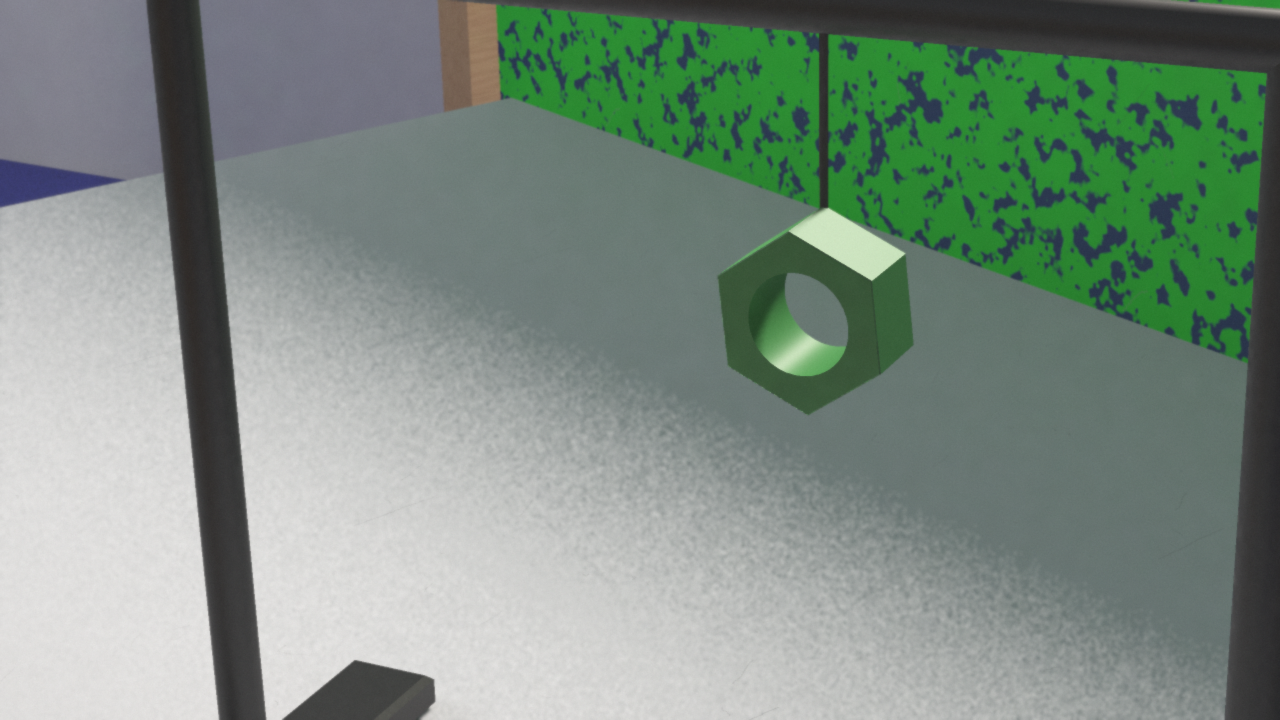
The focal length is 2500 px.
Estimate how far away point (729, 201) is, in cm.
126.8
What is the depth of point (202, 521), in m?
0.69
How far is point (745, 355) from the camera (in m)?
0.58
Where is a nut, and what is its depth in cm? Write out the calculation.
Pixel: (774, 332)
Endpoints: (729, 366), (905, 256)
Size in the image = sqrt((905 - 729)^2 + (366 - 256)^2) = 208 px
Real size: about 4.8 cm
Depth = focal length * real size / size in the image = 2500 * 4.8 / 208 = 57.7 cm
